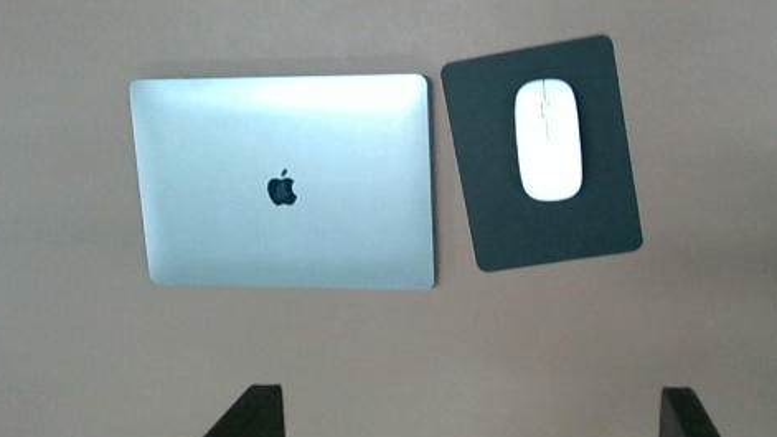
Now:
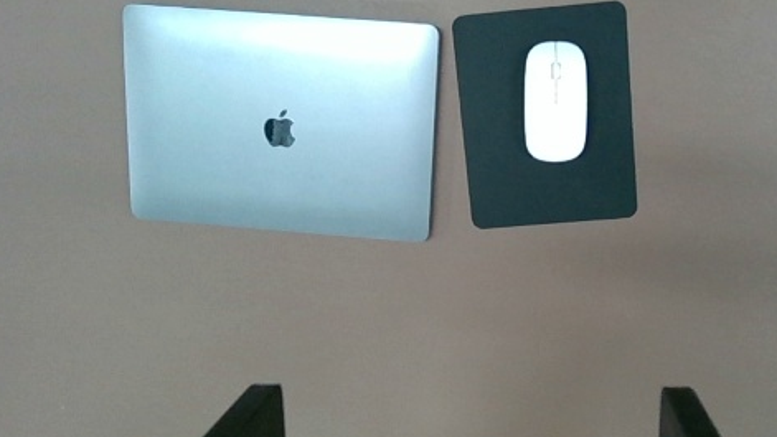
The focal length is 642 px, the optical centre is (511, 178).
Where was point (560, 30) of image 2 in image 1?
[547, 68]
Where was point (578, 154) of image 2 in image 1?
[576, 191]
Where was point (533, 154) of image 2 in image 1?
[531, 194]
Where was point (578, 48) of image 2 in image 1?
[566, 85]
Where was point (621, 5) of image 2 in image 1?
[607, 38]
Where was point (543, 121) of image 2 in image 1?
[538, 160]
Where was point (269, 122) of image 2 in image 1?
[272, 182]
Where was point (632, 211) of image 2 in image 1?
[638, 244]
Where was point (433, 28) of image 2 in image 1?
[421, 78]
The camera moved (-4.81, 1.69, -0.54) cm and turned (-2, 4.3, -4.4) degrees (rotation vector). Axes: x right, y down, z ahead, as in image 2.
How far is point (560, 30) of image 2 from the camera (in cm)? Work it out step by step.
Match in image 1: (547, 68)
Lens distortion: small
With the camera's turn undone = (547, 68) rotated by (2, -4.3, 4.4) degrees = (508, 46)
Shift in x = 508 - 560 = -52 px
Pixels from centre = 508 - 511 = -3 px
Depth = (focal length * move right - pixels from centre * move ahead) / shift = (642 * (-4.81) - (-3) * (-0.54)) / (-52) = (-3088.02 - 1.62) / (-52) = -3089.64 / (-52) = 59.4 cm
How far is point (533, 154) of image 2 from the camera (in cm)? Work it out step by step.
Match in image 1: (531, 194)
Lens distortion: small
With the camera's turn undone = (531, 194) rotated by (2, -4.3, 4.4) degrees = (482, 171)
Shift in x = 482 - 533 = -51 px
Pixels from centre = 482 - 511 = -29 px
Depth = (focal length * move right - pixels from centre * move ahead) / shift = (642 * (-4.81) - (-29) * (-0.54)) / (-51) = (-3088.02 - 15.66) / (-51) = -3103.68 / (-51) = 60.9 cm
